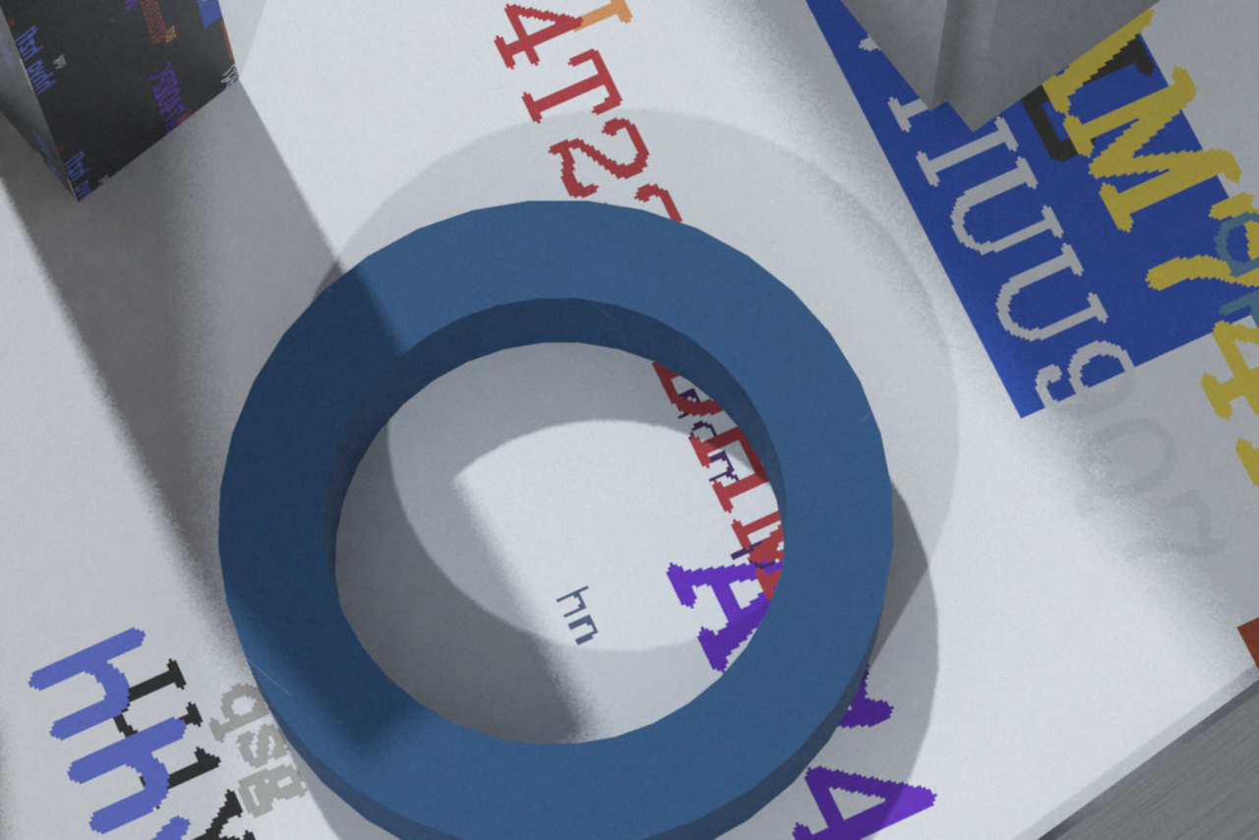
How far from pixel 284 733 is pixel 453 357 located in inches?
2.78

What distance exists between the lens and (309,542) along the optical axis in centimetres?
69.8

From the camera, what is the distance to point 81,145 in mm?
721

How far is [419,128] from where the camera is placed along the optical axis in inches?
29.32

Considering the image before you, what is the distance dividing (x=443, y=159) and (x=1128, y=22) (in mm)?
123

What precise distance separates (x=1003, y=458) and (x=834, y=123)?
6.7 centimetres

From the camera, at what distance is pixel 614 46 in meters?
0.749

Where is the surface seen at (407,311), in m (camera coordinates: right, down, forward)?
(-0.037, -0.018, 0.709)

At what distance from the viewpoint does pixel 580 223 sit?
28.09 inches

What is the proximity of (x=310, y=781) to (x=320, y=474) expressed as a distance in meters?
0.052

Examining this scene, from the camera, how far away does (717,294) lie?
27.94 inches

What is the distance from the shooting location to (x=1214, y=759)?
69.8 cm

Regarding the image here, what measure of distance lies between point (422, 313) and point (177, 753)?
0.276 ft

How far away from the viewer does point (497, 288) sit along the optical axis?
2.331 ft

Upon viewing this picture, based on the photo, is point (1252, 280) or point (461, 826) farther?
point (1252, 280)

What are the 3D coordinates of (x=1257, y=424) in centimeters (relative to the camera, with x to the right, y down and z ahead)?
(10.7, 0.1, 72.7)

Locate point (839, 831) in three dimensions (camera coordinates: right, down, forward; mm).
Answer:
(35, 68, 707)

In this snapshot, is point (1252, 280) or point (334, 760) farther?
point (1252, 280)

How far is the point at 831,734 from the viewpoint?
710 millimetres

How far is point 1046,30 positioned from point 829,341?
66 millimetres
